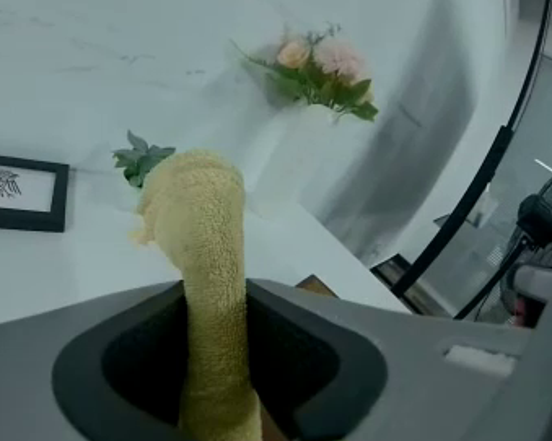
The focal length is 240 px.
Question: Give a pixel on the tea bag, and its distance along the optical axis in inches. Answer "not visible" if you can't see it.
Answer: not visible

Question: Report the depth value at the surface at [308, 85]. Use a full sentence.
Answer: The distance from the camera to the surface at [308, 85] is 12.4 inches.

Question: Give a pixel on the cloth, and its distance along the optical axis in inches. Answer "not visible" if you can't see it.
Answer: [194, 225], 3.7 inches

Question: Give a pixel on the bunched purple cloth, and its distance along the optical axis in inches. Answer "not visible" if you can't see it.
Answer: not visible

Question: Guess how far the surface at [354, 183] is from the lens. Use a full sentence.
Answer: The camera sees the surface at [354, 183] at a depth of 31.6 inches.

